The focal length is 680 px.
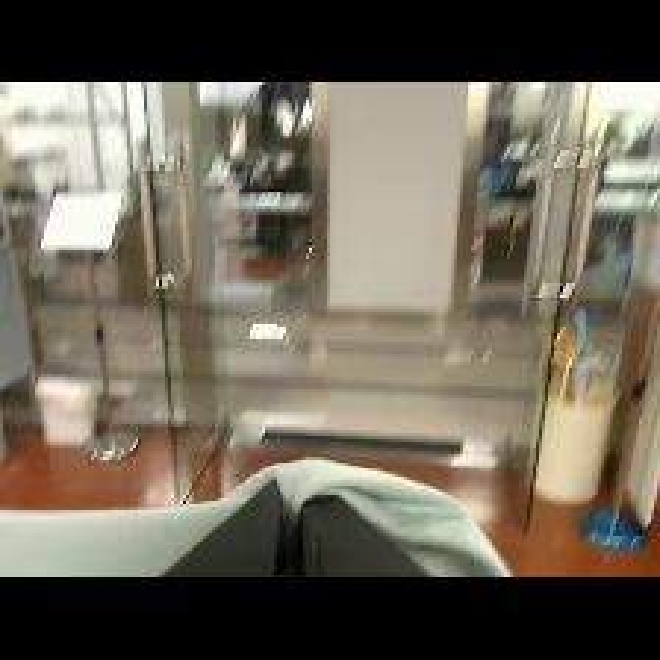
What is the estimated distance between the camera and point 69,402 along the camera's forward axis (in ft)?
5.250

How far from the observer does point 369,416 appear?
1577mm

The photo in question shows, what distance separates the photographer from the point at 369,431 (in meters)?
1.581

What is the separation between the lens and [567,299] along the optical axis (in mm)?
1318
